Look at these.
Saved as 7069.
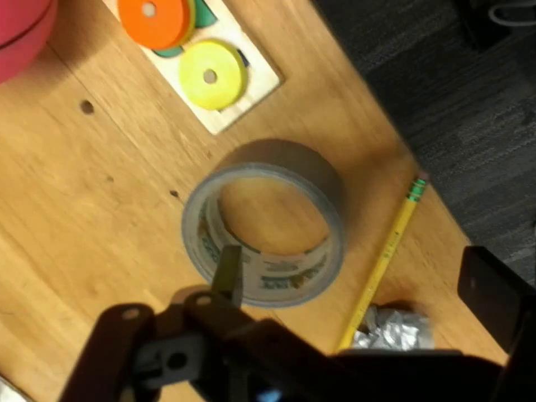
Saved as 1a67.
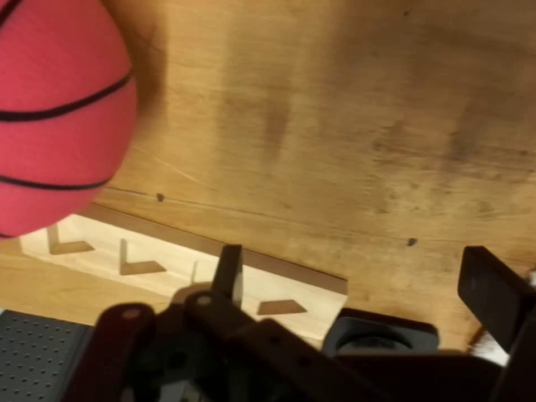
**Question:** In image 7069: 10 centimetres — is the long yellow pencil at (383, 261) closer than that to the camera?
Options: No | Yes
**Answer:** No

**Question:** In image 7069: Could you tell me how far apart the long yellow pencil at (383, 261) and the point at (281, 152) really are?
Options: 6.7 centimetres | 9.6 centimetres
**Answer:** 9.6 centimetres

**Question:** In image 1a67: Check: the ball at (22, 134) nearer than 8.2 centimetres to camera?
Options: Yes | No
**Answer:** No

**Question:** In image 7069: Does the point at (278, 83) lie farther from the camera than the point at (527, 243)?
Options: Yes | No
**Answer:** No

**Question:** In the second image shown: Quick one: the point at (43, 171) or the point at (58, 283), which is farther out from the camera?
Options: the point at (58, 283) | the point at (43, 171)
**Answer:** the point at (58, 283)

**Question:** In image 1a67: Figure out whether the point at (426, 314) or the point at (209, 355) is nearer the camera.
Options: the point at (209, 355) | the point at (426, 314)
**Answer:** the point at (209, 355)

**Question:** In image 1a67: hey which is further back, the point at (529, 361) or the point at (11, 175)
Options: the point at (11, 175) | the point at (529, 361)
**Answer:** the point at (11, 175)

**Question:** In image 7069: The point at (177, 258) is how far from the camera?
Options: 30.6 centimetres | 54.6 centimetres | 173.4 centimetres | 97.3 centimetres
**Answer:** 30.6 centimetres

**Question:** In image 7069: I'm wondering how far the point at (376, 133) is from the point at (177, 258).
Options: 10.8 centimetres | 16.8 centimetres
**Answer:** 16.8 centimetres

